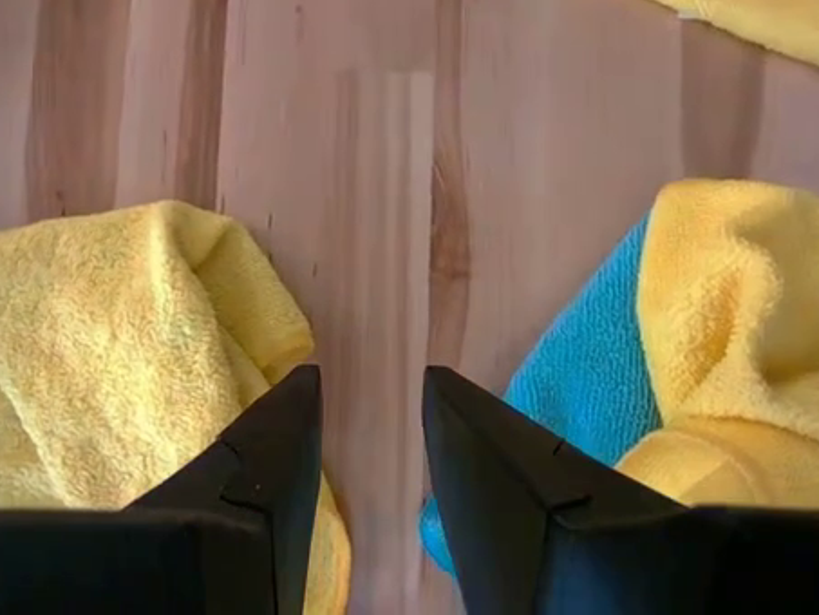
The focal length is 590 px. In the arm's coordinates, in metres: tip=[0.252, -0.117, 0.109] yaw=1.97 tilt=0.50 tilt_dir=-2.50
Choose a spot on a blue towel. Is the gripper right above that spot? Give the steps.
Blue towel: at (581, 382)
Where the gripper would land: (393, 386)
Gap right in the picture ≈ 0.062 m
Gap up in the picture ≈ 0.001 m
Picture right, in the arm's axes = (cos(yaw), sin(yaw)) = (cos(1.97), sin(1.97)) = (-0.389, 0.921)
Picture up, in the arm's axes = (-sin(yaw), cos(yaw)) = (-0.921, -0.389)
Move = gap right × picture right + gap up × picture up = 0.062 × (-0.389, 0.921) + 0.001 × (-0.921, -0.389) = (-0.025, 0.057) m
Target = tip + move = (0.252, -0.117) + (-0.025, 0.057) = (0.227, -0.060) m
Length of the move = √((-0.025)² + 0.057²) = 0.062 m
Lined up (within 0.02 m)? 0.062 ≥ 0.02, so no
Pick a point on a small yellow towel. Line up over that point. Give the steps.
Small yellow towel: at (818, 15)
Where the gripper would land: (393, 386)
Gap right in the picture ≈ 0.154 m
Gap up in the picture ≈ 0.131 m
Picture right, in the arm's axes = (cos(yaw), sin(yaw)) = (cos(1.97), sin(1.97)) = (-0.389, 0.921)
Picture up, in the arm's axes = (-sin(yaw), cos(yaw)) = (-0.921, -0.389)
Move = gap right × picture right + gap up × picture up = 0.154 × (-0.389, 0.921) + 0.131 × (-0.921, -0.389) = (-0.181, 0.091) m
Target = tip + move = (0.252, -0.117) + (-0.181, 0.091) = (0.071, -0.026) m
Length of the move = √((-0.181)² + 0.091²) = 0.203 m
Lined up before the move (within 0.02 m)? 0.203 ≥ 0.02, so no
